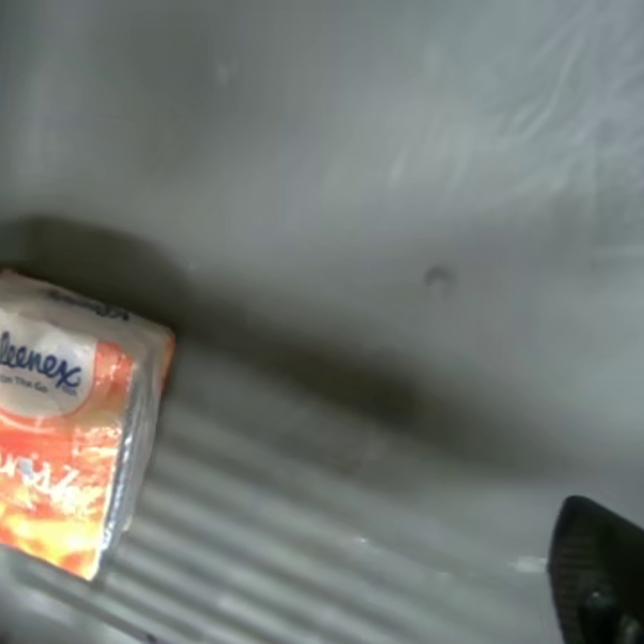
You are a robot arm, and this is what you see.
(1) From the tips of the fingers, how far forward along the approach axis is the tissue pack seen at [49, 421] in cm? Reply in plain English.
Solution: Around 4.7 cm to go.
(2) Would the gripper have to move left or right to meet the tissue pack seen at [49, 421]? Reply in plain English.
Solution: The tissue pack seen at [49, 421]? left.
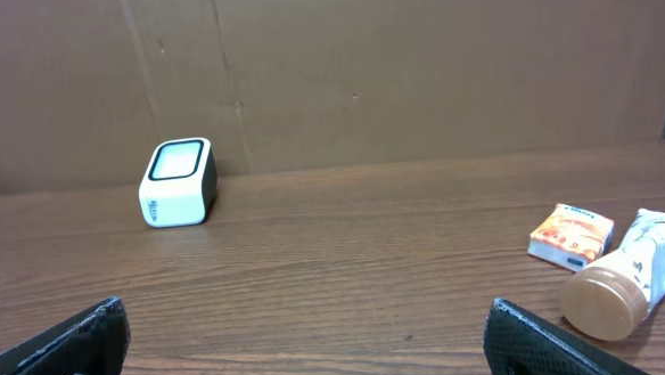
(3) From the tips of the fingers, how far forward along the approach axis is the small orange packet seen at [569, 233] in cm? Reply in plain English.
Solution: Around 23.2 cm to go.
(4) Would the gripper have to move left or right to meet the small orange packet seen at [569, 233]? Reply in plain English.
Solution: The small orange packet seen at [569, 233]? right.
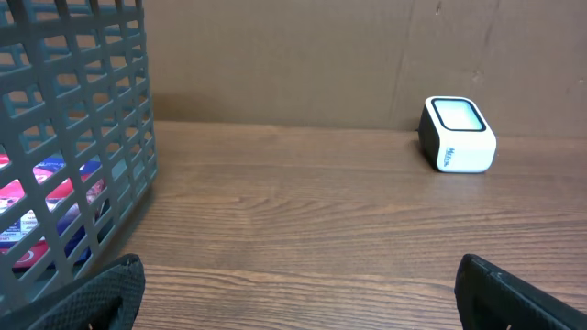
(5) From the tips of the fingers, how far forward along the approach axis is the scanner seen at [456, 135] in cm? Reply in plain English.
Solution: Around 35.9 cm to go.
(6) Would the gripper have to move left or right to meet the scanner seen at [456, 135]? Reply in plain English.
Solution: The scanner seen at [456, 135]? right.
